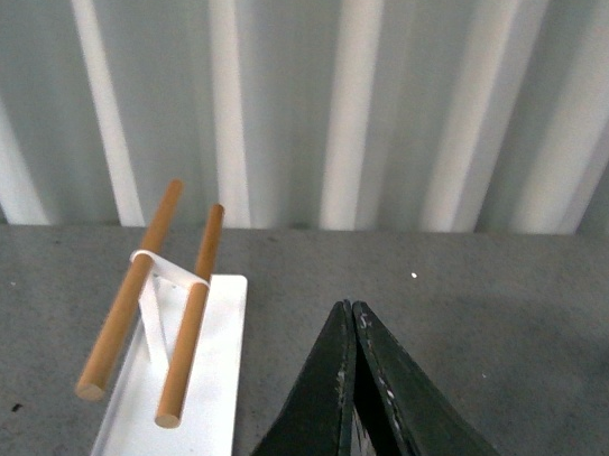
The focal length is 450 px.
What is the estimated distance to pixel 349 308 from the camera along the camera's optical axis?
0.312 ft

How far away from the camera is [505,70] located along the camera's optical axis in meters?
0.52

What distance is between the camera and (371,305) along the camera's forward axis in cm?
52.0

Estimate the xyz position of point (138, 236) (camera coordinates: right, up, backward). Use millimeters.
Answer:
(-232, -12, -622)

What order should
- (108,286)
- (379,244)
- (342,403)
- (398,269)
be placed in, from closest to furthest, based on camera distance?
1. (342,403)
2. (108,286)
3. (398,269)
4. (379,244)

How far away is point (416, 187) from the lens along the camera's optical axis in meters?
0.66

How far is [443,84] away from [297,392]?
564 mm

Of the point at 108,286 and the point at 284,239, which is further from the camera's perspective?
the point at 284,239

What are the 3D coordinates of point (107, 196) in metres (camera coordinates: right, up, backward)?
(-0.288, 0.046, -0.649)

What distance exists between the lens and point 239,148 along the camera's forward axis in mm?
570

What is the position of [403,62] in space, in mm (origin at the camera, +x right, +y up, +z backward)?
(118, 198, -532)

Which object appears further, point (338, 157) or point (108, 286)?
point (338, 157)

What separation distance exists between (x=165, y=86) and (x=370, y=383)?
554mm

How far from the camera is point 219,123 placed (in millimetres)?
567

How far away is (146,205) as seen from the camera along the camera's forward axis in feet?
2.05

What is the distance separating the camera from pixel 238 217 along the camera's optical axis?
2.121 feet

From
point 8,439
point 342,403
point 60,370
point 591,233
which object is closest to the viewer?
point 342,403

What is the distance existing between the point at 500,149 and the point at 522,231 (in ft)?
0.50

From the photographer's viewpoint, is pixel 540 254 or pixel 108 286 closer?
pixel 108 286

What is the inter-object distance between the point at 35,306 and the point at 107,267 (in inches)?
3.64

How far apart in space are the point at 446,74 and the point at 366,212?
0.698 feet

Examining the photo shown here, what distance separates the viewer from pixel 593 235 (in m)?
0.68

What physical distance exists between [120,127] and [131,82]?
0.06m
